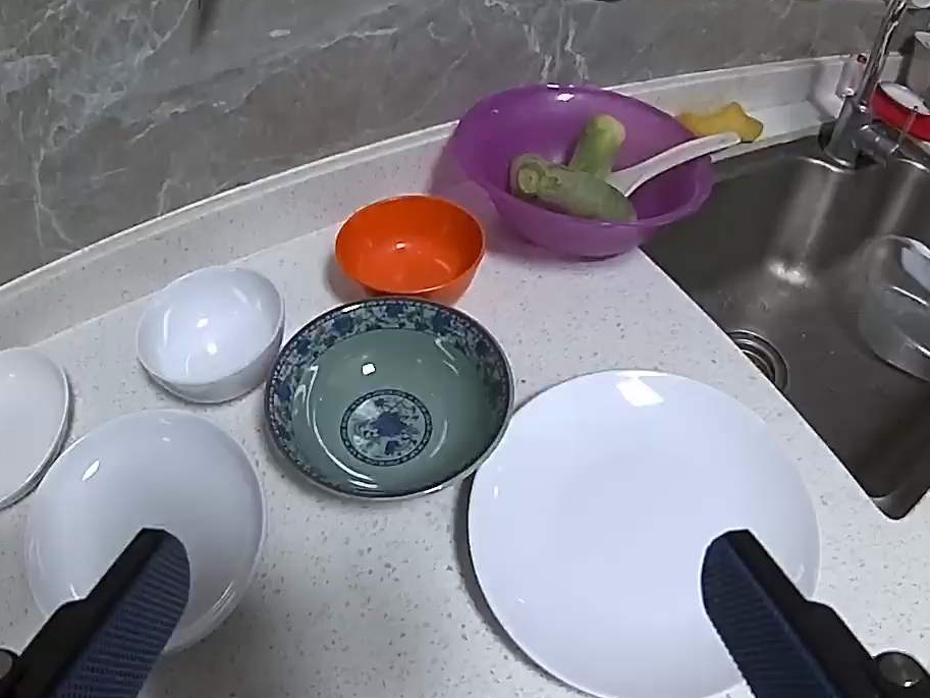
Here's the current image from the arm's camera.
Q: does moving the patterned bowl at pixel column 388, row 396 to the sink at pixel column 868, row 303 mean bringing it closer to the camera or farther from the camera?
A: farther
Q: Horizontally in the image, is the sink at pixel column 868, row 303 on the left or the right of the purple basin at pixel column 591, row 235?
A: right
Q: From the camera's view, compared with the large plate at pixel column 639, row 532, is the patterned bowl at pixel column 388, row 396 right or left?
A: left
